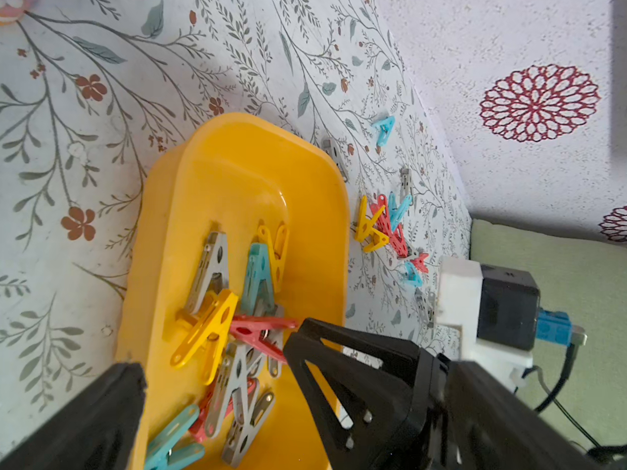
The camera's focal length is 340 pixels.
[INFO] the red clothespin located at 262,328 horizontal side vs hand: Left.
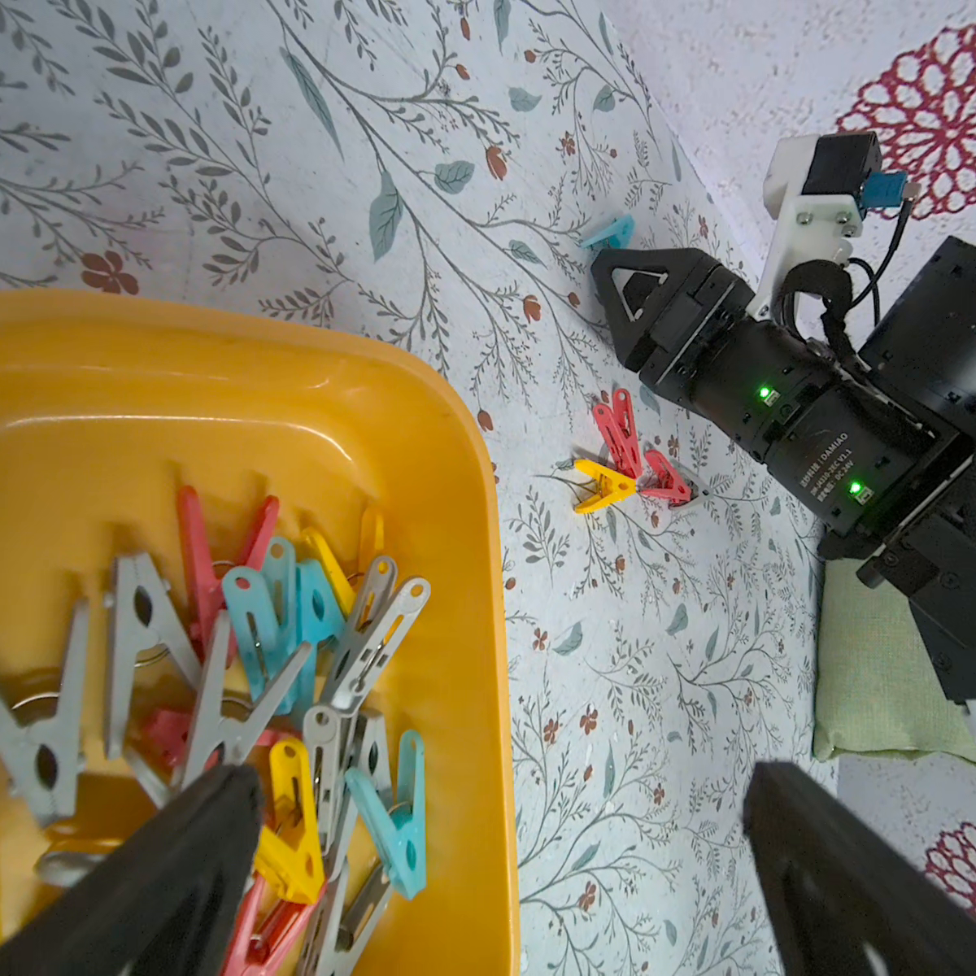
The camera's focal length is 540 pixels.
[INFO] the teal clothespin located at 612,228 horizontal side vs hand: Right.
